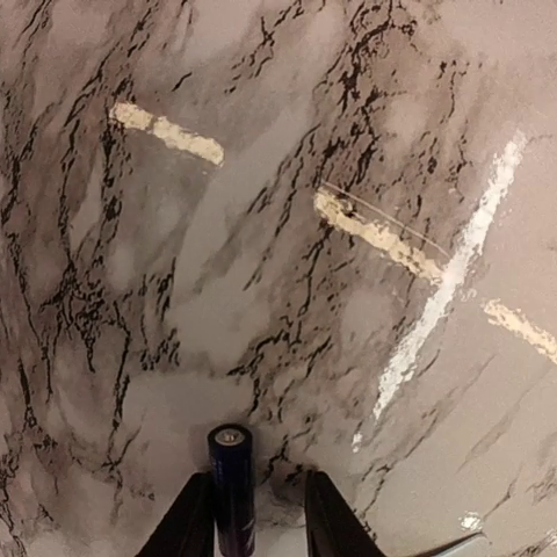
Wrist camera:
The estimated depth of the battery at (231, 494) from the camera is 0.090 m.
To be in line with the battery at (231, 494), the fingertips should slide 0.007 m to the left.
